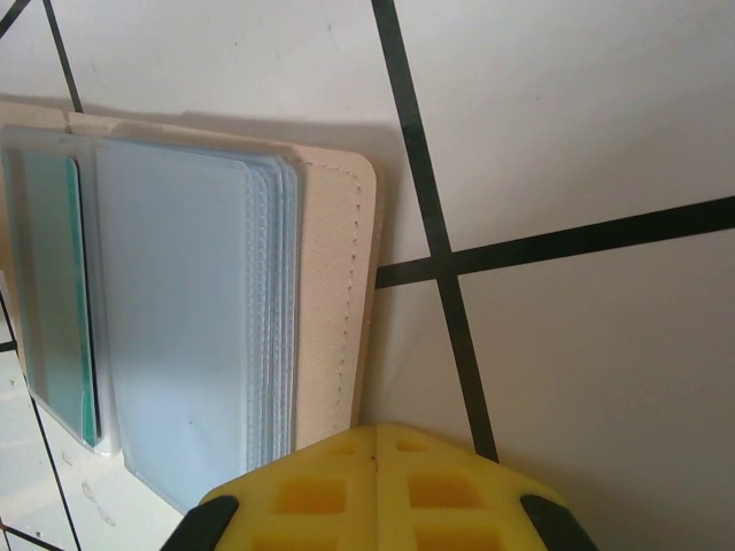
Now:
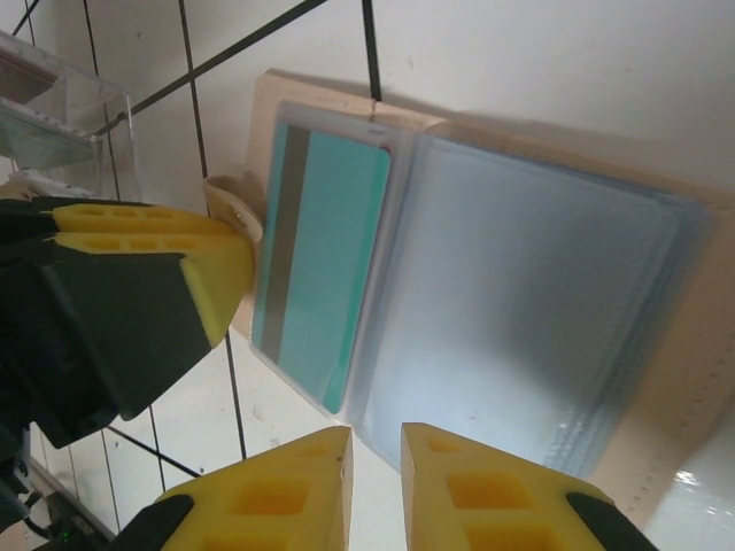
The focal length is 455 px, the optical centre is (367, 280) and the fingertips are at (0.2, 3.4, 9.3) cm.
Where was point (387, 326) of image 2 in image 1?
[113, 341]
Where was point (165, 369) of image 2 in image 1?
out of view
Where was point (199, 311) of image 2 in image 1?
out of view
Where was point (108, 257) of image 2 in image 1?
out of view
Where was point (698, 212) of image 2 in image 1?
[287, 170]
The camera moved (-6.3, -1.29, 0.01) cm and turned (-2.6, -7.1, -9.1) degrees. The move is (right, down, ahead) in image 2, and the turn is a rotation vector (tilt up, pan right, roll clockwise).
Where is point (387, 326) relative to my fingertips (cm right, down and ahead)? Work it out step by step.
In image 1: (113, 341)
Lens distortion: small
With the camera's turn undone = (113, 341) rotated by (2.6, 7.1, 9.1) degrees = (179, 283)
Parallax in x = 179 - 387 = -208 px
Pixels from centre = 179 - 367 = -188 px
Depth = (focal length * move right - pixels from centre * move ahead) / parallax = (455 * (-6.3) - (-188) * 0.01) / (-208) = (-2866.5 - (-1.88)) / (-208) = -2864.62 / (-208) = 13.8 cm
Right of the camera = (x - centre x) * depth / focal length = (387 - 367) * 13.8 / 455 = 0.6 cm
Down from the camera = (y - centre y) * depth / focal length = (326 - 280) * 13.8 / 455 = 1.4 cm
From the fingertips = (right, down, depth) - fingertips = (0.6, 1.4, 13.8) - (0.2, 3.4, 9.3) = (0.4, -2.0, 4.5) cm
Would closing now pinch that exact spot? no
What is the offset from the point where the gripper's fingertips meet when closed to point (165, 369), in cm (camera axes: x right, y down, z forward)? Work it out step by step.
In image 1: out of view, so can't triangulate
Depth ≈ 14.5 cm
Right of the camera = (x - centre x) * depth / focal length = (165 - 367) * 14.5 / 455 = -6.4 cm
Down from the camera = (y - centre y) * depth / focal length = (369 - 280) * 14.5 / 455 = 2.8 cm
From the fingertips = (right, down, depth) - fingertips = (-6.4, 2.8, 14.5) - (0.2, 3.4, 9.3) = (-6.6, -0.6, 5.2) cm
Would closing now pinch that exact spot? no
